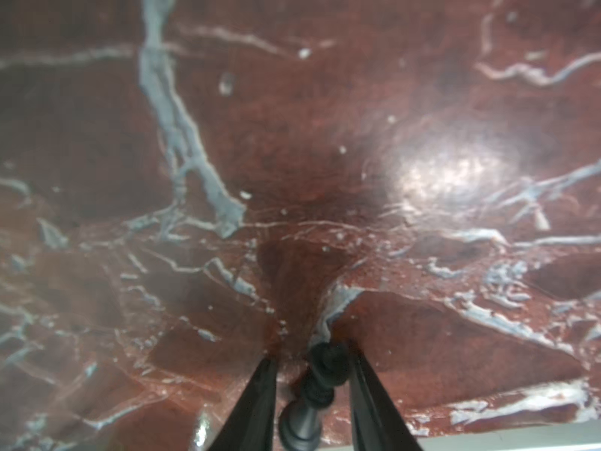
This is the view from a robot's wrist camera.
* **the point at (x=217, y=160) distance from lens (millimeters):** 61
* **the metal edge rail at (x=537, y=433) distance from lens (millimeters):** 112
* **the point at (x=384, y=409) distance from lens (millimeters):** 66
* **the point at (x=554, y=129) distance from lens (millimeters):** 53
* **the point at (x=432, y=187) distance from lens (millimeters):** 61
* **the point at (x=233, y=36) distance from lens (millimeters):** 49
